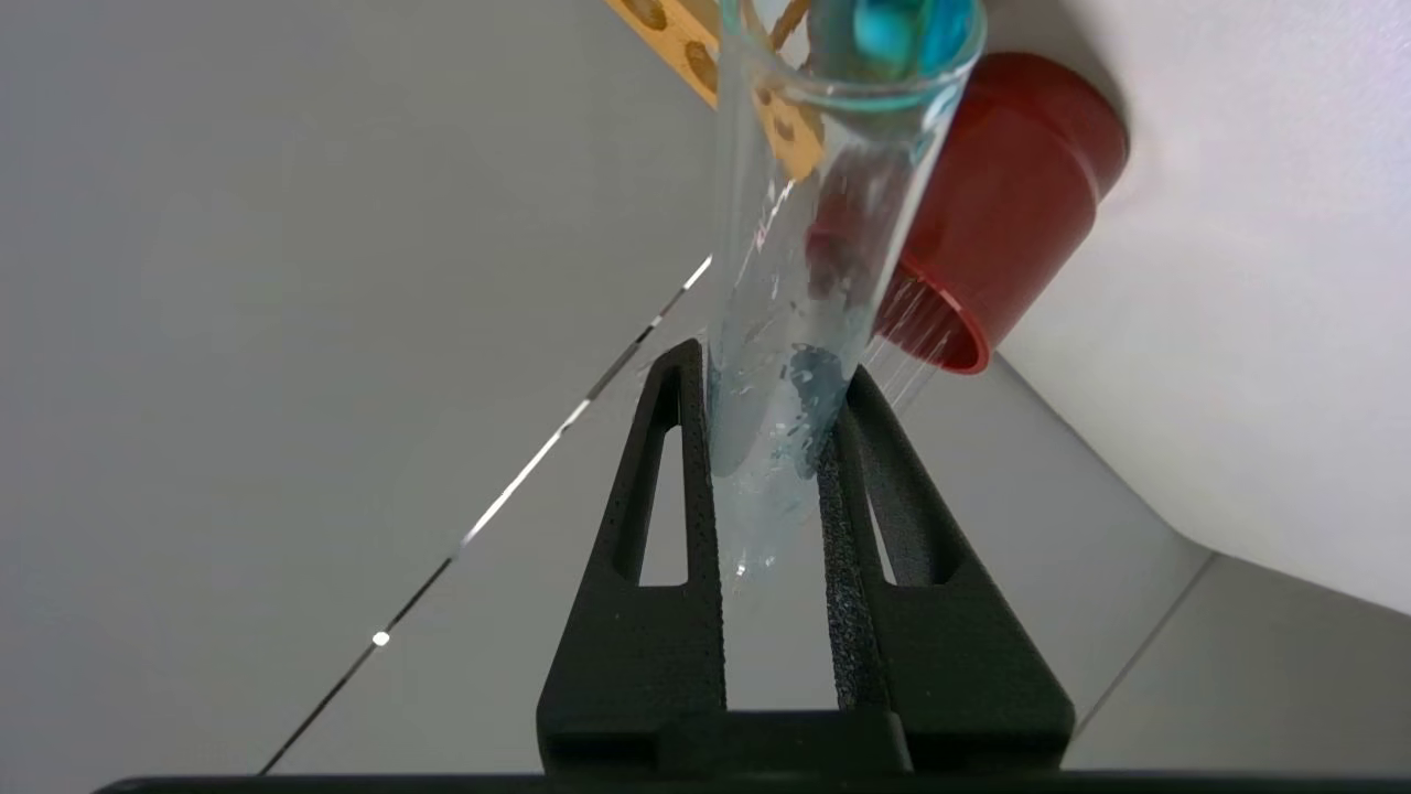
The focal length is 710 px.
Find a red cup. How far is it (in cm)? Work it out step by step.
Location: (1031, 161)
Edges: (941, 367), (1068, 70)
Size in pixels = √((1068 − 941)² + (367 − 70)²) = 323 px
Real size ≈ 10.9 cm
Depth = focal length × real size / size in pixels = 710 × 10.9 / 323 = 24.0 cm
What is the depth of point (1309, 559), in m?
0.399
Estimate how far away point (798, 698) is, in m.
0.465
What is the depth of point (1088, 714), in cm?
50.6
